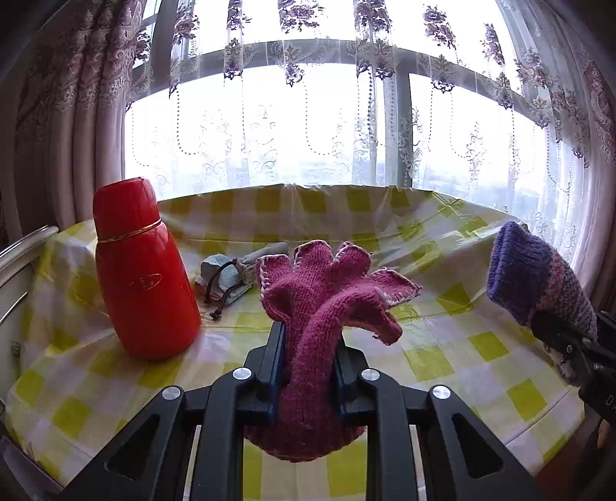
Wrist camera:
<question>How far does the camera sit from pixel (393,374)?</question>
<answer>9.4 in.</answer>
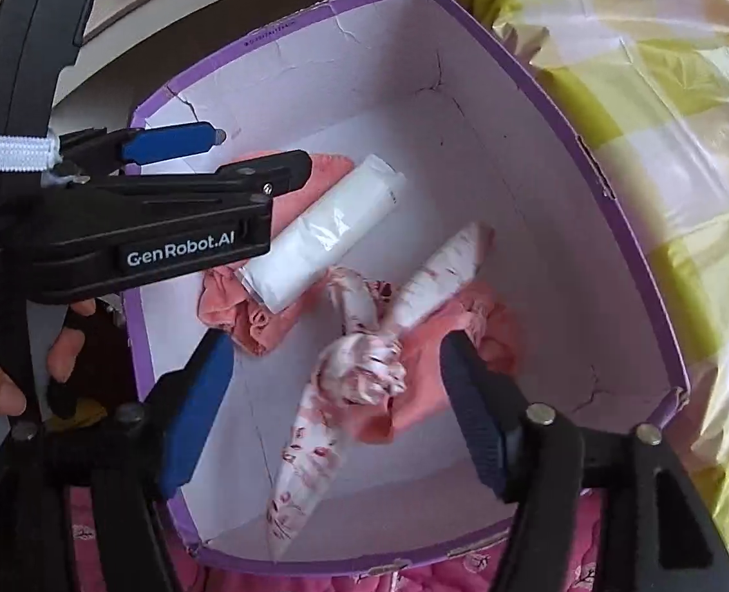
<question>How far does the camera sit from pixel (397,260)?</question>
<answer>11.1 in.</answer>
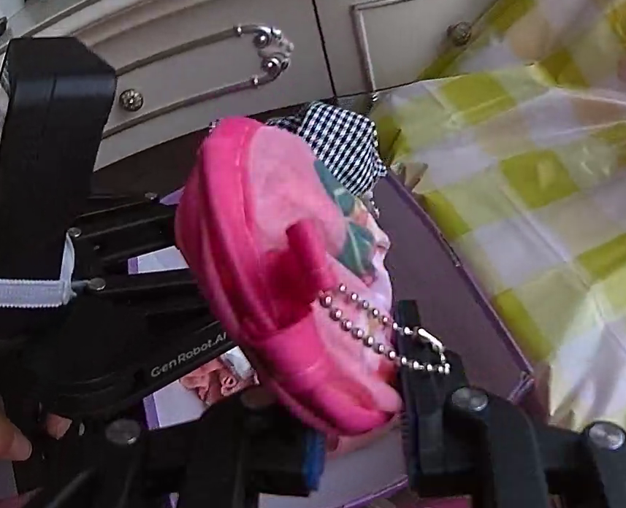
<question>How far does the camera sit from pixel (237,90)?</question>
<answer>18.6 in.</answer>
